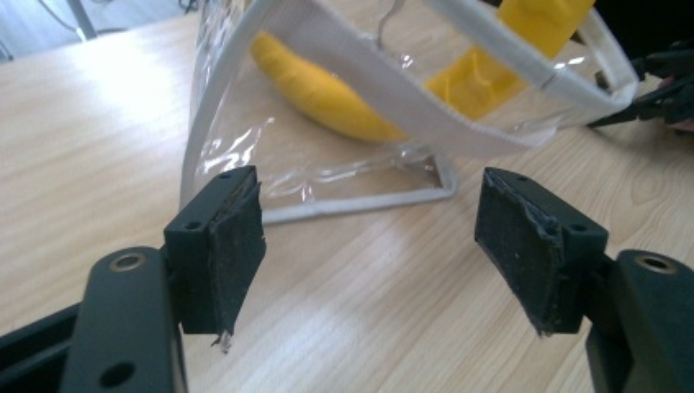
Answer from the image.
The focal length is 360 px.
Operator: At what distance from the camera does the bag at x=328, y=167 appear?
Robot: Roughly 29.1 centimetres.
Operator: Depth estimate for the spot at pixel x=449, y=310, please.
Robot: Roughly 22.4 centimetres.
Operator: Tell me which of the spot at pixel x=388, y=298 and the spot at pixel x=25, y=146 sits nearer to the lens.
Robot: The spot at pixel x=388, y=298.
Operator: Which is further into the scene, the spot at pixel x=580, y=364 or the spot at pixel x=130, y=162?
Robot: The spot at pixel x=130, y=162.
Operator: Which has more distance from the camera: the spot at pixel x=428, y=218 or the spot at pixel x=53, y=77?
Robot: The spot at pixel x=53, y=77.
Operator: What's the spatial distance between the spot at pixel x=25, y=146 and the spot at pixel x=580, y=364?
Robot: Roughly 42.6 centimetres.
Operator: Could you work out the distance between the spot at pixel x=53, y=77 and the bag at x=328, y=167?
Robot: Roughly 28.7 centimetres.
